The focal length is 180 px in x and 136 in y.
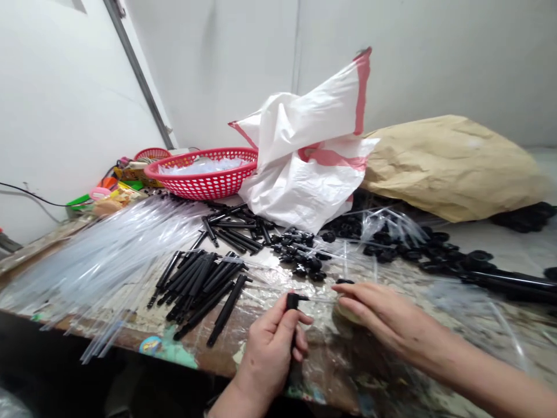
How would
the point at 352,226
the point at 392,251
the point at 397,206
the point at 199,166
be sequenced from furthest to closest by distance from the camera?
the point at 199,166
the point at 397,206
the point at 352,226
the point at 392,251

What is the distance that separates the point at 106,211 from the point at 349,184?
69.3cm

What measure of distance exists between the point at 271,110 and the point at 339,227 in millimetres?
456

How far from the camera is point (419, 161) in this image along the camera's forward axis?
54.4cm

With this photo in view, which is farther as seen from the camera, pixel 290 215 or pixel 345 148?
pixel 345 148

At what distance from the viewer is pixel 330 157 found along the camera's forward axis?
532 mm

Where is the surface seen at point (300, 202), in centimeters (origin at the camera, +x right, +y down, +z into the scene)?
(4.9, -2.2, 48.3)

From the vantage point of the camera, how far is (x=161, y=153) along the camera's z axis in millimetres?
832

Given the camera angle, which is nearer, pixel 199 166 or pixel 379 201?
pixel 379 201

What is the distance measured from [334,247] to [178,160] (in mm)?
746

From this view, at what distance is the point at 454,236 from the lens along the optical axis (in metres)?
0.494

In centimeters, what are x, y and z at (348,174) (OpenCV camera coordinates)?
(16.3, -11.1, 50.7)

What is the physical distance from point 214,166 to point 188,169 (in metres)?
0.103

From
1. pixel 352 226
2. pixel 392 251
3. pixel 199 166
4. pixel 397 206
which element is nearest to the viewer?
pixel 392 251

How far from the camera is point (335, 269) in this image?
407 millimetres

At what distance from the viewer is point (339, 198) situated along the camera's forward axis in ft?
1.588

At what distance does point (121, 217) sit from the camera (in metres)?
0.462

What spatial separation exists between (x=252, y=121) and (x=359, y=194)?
1.444ft

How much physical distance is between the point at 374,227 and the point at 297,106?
44.3cm

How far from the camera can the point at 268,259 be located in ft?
1.352

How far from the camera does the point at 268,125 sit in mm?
525

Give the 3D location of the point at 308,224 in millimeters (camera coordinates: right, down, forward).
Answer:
(67, 49, 470)

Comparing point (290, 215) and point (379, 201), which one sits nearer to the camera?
point (290, 215)
